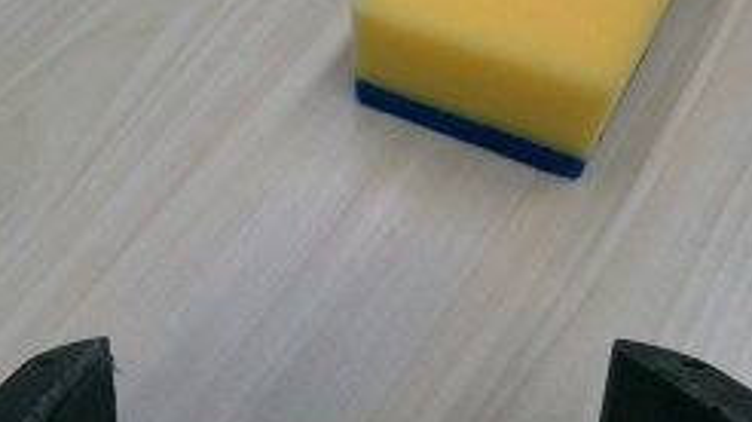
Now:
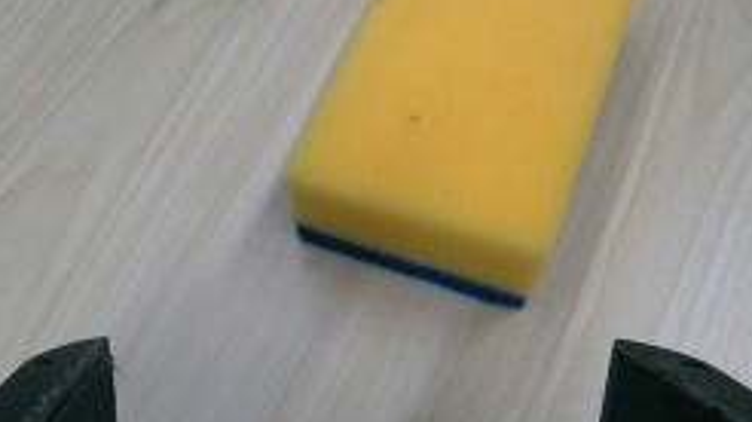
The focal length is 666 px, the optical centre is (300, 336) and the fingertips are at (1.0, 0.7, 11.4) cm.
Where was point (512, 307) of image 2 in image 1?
[567, 177]
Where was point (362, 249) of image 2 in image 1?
[419, 106]
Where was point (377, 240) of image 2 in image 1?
[437, 90]
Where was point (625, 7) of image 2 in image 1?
out of view
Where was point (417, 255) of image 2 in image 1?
[476, 108]
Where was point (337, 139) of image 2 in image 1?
out of view
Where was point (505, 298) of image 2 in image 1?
[562, 163]
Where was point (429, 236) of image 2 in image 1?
[491, 78]
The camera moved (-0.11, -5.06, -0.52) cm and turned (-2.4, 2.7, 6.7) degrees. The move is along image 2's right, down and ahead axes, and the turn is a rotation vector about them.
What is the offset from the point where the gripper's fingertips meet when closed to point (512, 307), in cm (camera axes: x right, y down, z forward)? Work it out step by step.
Match in image 1: (567, 177)
Lens distortion: small
With the camera's turn undone = (567, 177) rotated by (2.4, -2.7, -6.7) degrees = (512, 122)
Parallax in y = 122 − 307 = -185 px
Pixels from centre = 122 − 336 = -214 px
Depth = (focal length × move down − pixels from centre × move ahead) / parallax = (666 × (-5.06) − (-214) × (-0.52)) / (-185) = (-3369.96 − 111.28) / (-185) = -3481.24 / (-185) = 18.8 cm
Right of the camera = (x − centre x) × depth / focal length = (512 − 300) × 18.8 / 666 = 6.0 cm
Down from the camera = (y − centre y) × depth / focal length = (307 − 336) × 18.8 / 666 = -0.8 cm
From the fingertips = (right, down, depth) − fingertips = (6.0, -0.8, 18.8) − (1.0, 0.7, 11.4) = (5.0, -1.5, 7.4) cm
Would closing now pinch that exact spot? no
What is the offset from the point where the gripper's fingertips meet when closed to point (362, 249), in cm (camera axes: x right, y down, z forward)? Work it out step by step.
Match in image 1: (419, 106)
Lens distortion: small
With the camera's turn undone = (419, 106) rotated by (2.4, -2.7, -6.7) degrees = (359, 65)
Parallax in y = 65 − 249 = -184 px
Pixels from centre = 65 − 336 = -271 px
Depth = (focal length × move down − pixels from centre × move ahead) / parallax = (666 × (-5.06) − (-271) × (-0.52)) / (-184) = (-3369.96 − 140.92) / (-184) = -3510.88 / (-184) = 19.1 cm
Right of the camera = (x − centre x) × depth / focal length = (362 − 300) × 19.1 / 666 = 1.8 cm
Down from the camera = (y − centre y) × depth / focal length = (249 − 336) × 19.1 / 666 = -2.5 cm
From the fingertips = (right, down, depth) − fingertips = (1.8, -2.5, 19.1) − (1.0, 0.7, 11.4) = (0.8, -3.2, 7.7) cm
Would closing now pinch that exact spot? no
